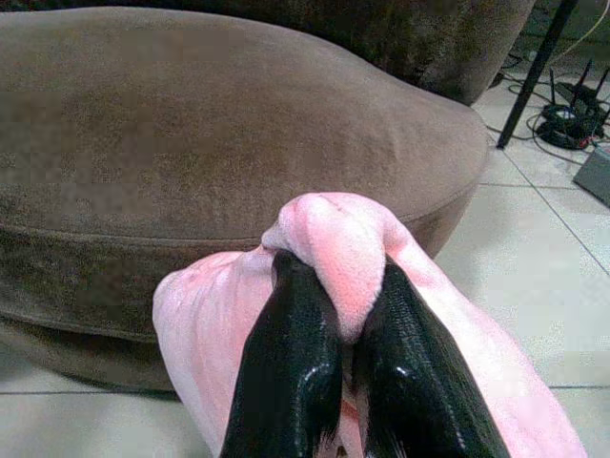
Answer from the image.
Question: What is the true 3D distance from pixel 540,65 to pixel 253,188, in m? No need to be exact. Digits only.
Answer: 1.06

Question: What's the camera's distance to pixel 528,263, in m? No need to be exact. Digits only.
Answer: 0.83

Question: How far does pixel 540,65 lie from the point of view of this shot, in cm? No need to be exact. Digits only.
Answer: 102

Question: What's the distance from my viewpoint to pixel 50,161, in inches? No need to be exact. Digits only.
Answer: 11

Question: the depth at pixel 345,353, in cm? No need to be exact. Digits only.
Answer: 7

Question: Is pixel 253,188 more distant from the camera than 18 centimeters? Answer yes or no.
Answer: Yes

